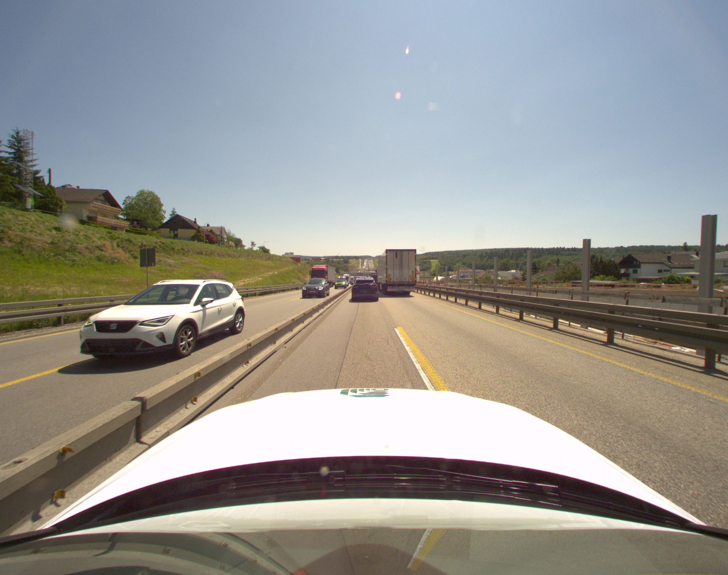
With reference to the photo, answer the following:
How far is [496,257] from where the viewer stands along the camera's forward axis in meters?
24.3

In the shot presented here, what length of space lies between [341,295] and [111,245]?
116ft

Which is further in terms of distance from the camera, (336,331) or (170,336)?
(336,331)

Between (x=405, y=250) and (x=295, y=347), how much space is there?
19526 mm

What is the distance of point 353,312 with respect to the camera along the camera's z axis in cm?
1320

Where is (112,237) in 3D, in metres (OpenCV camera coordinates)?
(-38.06, -7.51, 44.20)

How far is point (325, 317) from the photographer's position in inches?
458

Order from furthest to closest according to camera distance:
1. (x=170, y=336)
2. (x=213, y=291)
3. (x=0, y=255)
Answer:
1. (x=0, y=255)
2. (x=213, y=291)
3. (x=170, y=336)

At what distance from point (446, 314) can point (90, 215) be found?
77880 mm

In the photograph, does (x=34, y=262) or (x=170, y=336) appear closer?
(x=170, y=336)

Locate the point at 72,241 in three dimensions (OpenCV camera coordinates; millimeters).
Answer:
(-32969, -5122, 33048)

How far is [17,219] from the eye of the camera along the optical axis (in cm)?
2971

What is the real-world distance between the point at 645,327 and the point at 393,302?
12.7 m

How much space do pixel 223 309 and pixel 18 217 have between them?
40.6 meters

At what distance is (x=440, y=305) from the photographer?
644 inches

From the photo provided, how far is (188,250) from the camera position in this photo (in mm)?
62069

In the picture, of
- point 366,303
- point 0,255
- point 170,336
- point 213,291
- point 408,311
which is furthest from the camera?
point 0,255

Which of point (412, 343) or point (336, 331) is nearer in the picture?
point (412, 343)

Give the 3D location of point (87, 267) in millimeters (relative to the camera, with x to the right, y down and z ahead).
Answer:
(-27577, -1967, 29247)

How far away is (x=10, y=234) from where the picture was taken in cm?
2738

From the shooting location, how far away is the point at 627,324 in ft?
20.8

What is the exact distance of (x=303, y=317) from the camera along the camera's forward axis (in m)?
9.45

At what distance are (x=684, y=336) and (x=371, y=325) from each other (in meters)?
6.79
